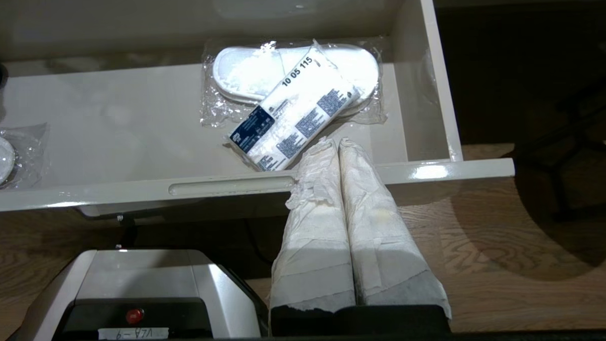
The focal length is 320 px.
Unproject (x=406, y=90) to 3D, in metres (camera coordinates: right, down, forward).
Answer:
(0.165, -0.127, 0.512)

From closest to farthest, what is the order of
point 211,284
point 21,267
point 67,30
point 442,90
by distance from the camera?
point 442,90, point 67,30, point 211,284, point 21,267

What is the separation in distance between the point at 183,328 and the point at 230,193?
42.9cm

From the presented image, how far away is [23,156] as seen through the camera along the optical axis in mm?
538

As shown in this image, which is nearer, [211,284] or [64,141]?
[64,141]

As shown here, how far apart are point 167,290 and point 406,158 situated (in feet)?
1.658

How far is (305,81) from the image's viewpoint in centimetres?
48.5

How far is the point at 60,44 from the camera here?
1.797 feet

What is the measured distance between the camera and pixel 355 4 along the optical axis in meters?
0.493

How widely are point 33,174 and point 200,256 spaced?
30.9 cm

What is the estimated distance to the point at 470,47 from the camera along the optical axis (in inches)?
39.40

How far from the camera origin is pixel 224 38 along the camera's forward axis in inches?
21.78

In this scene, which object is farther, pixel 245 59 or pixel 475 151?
pixel 475 151

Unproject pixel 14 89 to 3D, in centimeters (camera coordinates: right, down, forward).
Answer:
(-50.8, -14.3, 57.7)

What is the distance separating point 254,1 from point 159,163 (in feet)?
0.971

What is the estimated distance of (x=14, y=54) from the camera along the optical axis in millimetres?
570

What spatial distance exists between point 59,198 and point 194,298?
14.94 inches

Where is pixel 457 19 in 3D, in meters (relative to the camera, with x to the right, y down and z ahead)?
(0.503, -0.491, 1.037)

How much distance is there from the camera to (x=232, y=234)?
0.895 m

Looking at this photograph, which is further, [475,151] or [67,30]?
[475,151]

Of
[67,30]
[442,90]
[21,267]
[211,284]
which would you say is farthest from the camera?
[21,267]

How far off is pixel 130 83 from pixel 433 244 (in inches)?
31.84

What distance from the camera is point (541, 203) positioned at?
904mm
